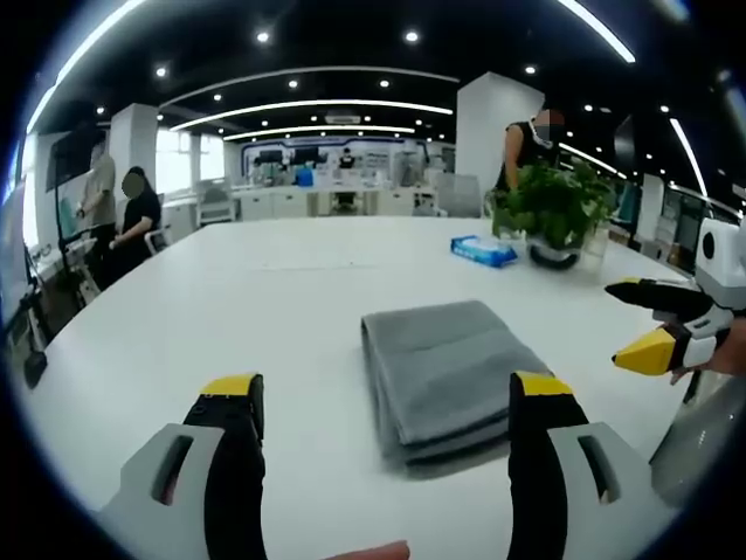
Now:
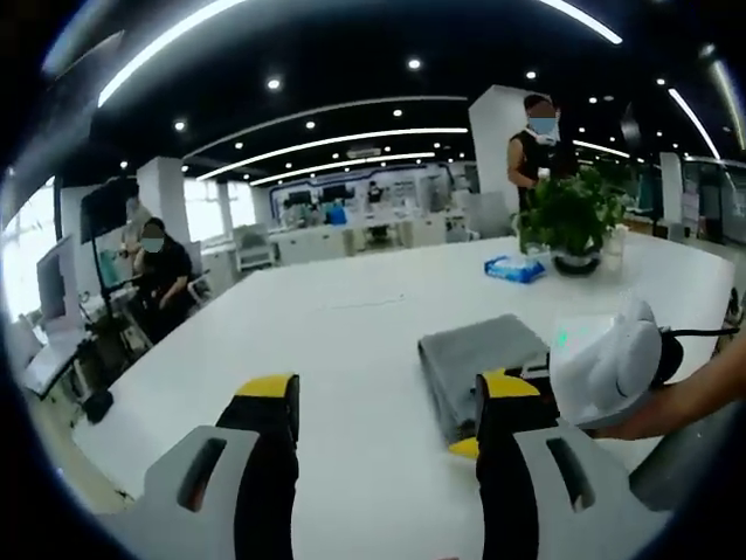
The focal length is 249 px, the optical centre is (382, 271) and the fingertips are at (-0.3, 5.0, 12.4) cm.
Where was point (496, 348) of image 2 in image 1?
[456, 339]
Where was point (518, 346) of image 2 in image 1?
[484, 339]
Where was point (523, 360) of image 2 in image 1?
[491, 356]
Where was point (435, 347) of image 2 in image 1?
[379, 328]
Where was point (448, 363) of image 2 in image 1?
[396, 349]
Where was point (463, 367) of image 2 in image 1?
[414, 358]
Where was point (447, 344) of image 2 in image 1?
[396, 325]
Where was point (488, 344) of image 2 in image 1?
[447, 332]
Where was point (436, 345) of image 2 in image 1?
[381, 325]
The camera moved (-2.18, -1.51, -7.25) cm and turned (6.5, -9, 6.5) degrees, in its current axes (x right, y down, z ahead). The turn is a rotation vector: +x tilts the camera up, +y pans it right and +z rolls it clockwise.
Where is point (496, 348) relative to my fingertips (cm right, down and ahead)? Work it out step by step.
Match in image 1: (456, 339)
Lens distortion: too large to triangulate
Estimated depth ≈ 30.0 cm
Right of the camera ≈ 15.4 cm
Down from the camera ≈ 10.6 cm
From the fingertips = (right, down, depth) − fingertips = (15.4, 10.6, 30.0) − (-0.3, 5.0, 12.4) = (15.7, 5.6, 17.6) cm
Would closing now pinch that exact spot? no
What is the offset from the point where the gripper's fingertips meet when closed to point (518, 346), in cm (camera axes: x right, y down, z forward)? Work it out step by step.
Match in image 1: (484, 339)
Lens distortion: too large to triangulate
Estimated depth ≈ 29.0 cm
Right of the camera ≈ 18.4 cm
Down from the camera ≈ 10.3 cm
From the fingertips = (right, down, depth) − fingertips = (18.4, 10.3, 29.0) − (-0.3, 5.0, 12.4) = (18.7, 5.3, 16.6) cm
Would closing now pinch that exact spot? no
